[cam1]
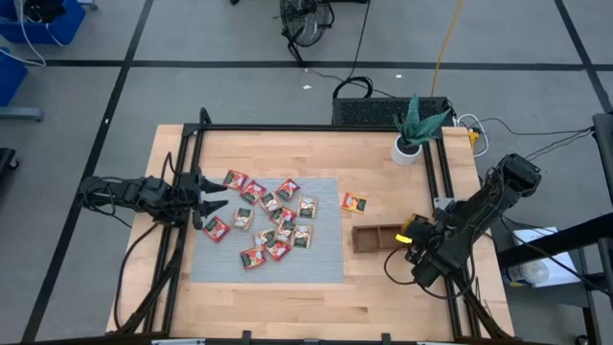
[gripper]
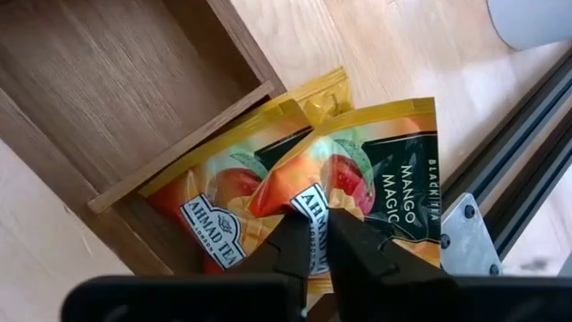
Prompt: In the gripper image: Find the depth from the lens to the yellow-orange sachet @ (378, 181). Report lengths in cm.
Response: Approximately 10.6 centimetres

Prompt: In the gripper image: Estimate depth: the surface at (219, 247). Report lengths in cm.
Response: Approximately 11.2 centimetres

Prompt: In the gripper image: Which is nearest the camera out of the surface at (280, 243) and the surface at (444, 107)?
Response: The surface at (280, 243)

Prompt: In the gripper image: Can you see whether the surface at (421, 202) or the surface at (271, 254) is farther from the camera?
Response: The surface at (421, 202)

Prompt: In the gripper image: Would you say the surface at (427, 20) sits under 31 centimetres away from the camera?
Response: Yes

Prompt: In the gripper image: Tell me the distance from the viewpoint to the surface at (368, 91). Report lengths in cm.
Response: Approximately 19.8 centimetres

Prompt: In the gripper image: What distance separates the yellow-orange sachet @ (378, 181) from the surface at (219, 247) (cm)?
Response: Approximately 6.4 centimetres

